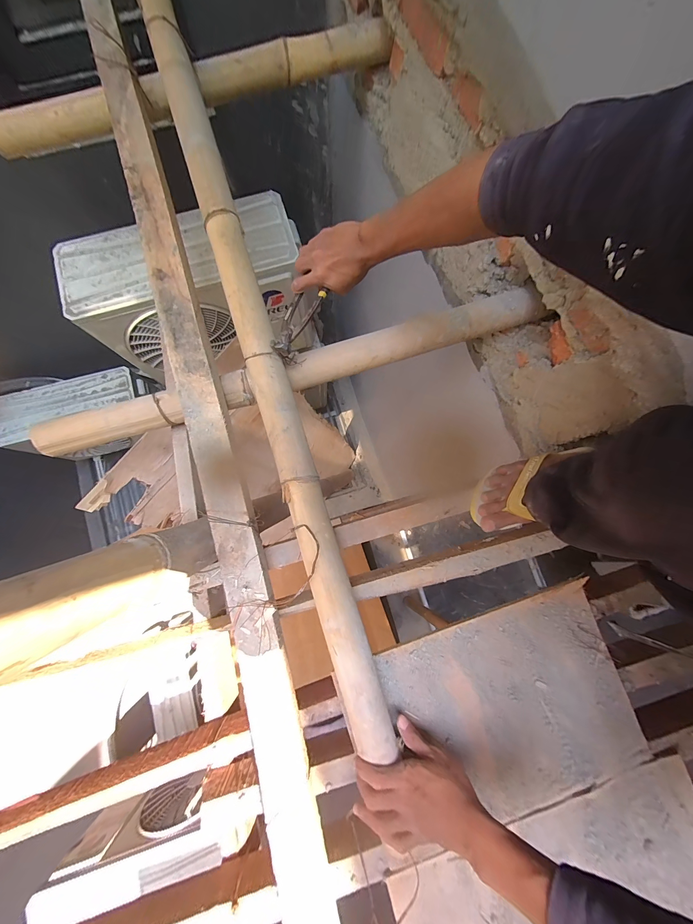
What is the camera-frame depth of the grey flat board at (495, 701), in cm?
42.5
